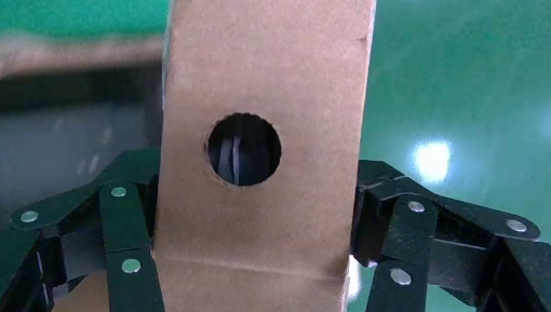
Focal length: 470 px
the point at (11, 178) depth (meters):
0.545
the point at (487, 170) → the point at (11, 178) length (meters):
0.636
estimated depth of the point at (489, 106) (meters):
0.685
farther object (the point at (17, 167) | the point at (473, 21)):
point at (473, 21)
